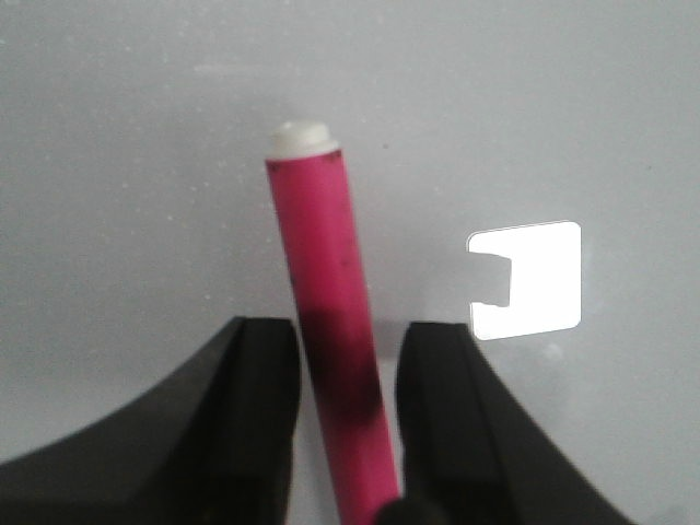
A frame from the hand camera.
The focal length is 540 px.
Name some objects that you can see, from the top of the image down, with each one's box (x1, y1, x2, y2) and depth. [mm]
white plastic piece: [268, 120, 339, 160], 95 mm
white plastic piece: [467, 221, 582, 340], 143 mm

